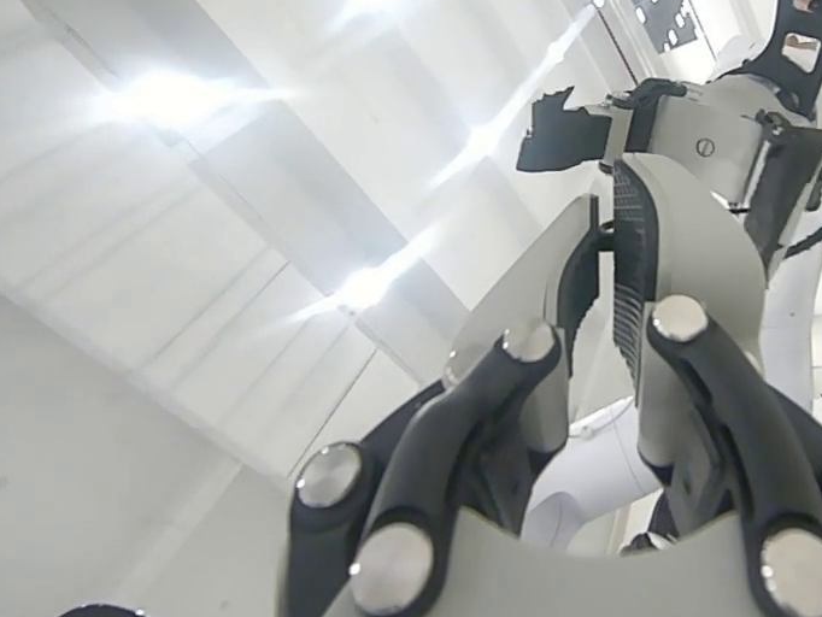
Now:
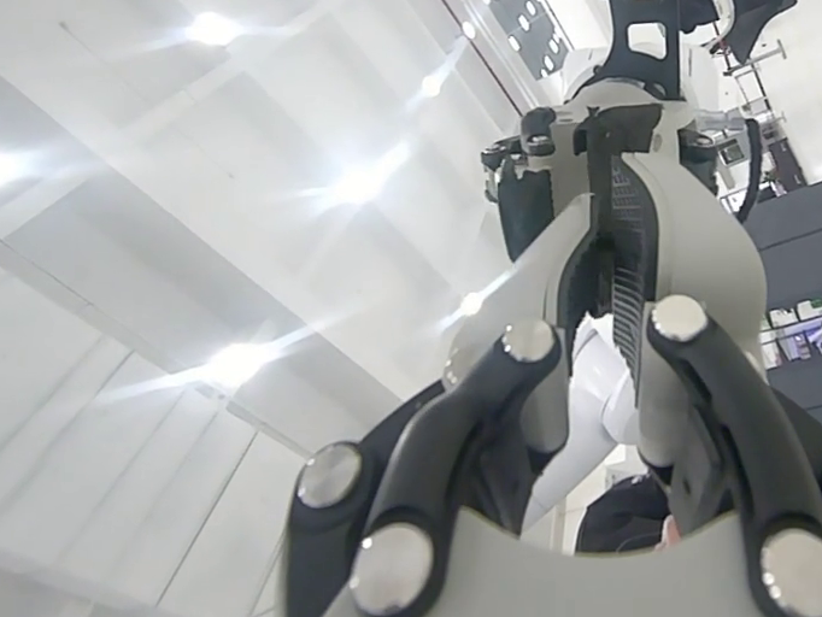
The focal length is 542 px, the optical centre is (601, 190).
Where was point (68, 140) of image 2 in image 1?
[254, 75]
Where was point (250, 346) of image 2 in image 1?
[378, 273]
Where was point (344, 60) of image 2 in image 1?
[480, 21]
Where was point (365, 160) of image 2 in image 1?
[489, 118]
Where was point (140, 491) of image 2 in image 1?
[285, 379]
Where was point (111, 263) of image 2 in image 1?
[279, 185]
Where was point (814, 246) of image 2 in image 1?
out of view
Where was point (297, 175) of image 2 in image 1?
[429, 125]
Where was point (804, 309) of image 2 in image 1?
out of view
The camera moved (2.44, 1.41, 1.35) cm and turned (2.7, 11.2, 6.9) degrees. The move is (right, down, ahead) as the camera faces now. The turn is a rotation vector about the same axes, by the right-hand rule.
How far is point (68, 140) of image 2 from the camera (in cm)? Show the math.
Match in image 1: (254, 75)
Lens distortion: small
Without the rotation = (254, 75) rotated by (-2.7, -11.2, -6.9) degrees = (72, 141)
Disparity in x = 72 − 68 = 4 px, too small to triangulate
Depth ≈ 425.2 cm
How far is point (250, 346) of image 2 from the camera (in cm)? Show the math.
Match in image 1: (378, 273)
Lens distortion: small
Without the rotation = (378, 273) rotated by (-2.7, -11.2, -6.9) degrees = (254, 346)
Disparity in x = 254 − 250 = 4 px, too small to triangulate
Depth ≈ 501.0 cm
